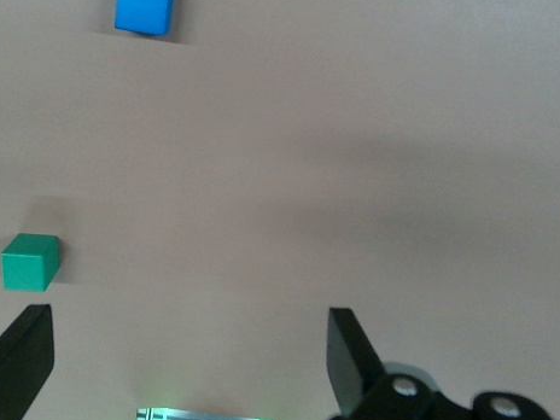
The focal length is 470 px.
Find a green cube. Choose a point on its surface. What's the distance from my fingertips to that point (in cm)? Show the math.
Where the fingertips would meet: pixel (195, 319), depth ≈ 16.4 cm
Green cube: pixel (31, 256), depth ≈ 53.6 cm
Ahead = object depth - fingertip depth = 53.6 - 16.4 = 37.2 cm
Right of the fingertips ≈ -21.3 cm
Down from the fingertips ≈ 6.4 cm
Distance = sqrt(ahead^2 + right^2 + down^2) = sqrt(37.2^2 + (-21.3)^2 + 6.4^2) = 43.3 cm
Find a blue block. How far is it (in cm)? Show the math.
Location: (144, 1)
Opposite edges: (116, 3), (172, 10)
Size in pixels = sqrt((172 - 116)^2 + (10 - 3)^2) = 56 px
Actual size ≈ 5.5 cm
Depth = focal length * actual size / size in pixels = 470 * 5.5 / 56 = 46.2 cm
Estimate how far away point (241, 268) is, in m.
0.59
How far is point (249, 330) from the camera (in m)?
0.62
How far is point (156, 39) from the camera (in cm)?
51.2
